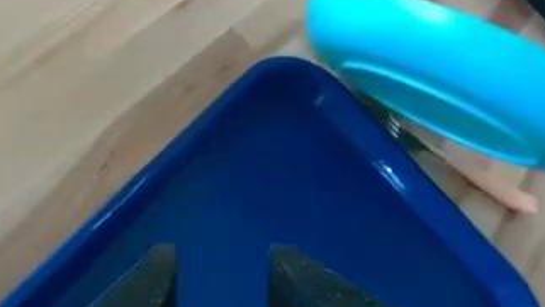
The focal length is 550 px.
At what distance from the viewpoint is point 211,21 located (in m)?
0.483

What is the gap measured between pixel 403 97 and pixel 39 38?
27.4cm

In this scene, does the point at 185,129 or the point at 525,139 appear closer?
the point at 525,139

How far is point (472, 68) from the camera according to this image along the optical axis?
13.57 inches

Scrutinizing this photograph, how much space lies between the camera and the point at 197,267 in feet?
1.285

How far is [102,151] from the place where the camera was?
1.264 feet

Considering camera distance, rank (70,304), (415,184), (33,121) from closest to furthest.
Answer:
(70,304) < (33,121) < (415,184)

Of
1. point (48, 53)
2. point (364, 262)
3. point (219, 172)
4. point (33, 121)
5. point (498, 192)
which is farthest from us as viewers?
point (498, 192)

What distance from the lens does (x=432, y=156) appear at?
563mm

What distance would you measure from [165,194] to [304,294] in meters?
0.325

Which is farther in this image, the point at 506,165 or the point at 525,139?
the point at 506,165

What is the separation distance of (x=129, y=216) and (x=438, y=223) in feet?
0.947

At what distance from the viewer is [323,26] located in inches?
15.53

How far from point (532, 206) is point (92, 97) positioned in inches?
17.53

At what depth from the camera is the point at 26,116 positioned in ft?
1.195

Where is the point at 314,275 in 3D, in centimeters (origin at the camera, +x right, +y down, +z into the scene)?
(0.7, 2.0, 9.2)

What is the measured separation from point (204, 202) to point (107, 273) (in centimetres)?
9.4

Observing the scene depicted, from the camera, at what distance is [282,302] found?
0.313 ft

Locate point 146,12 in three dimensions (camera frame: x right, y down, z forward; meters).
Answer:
(-0.105, -0.117, 0.450)

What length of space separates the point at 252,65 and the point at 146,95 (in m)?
0.109

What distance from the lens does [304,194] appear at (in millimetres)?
466

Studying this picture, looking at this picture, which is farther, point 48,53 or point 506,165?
point 506,165

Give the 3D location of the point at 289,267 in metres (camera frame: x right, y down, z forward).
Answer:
(0.003, 0.020, 0.096)
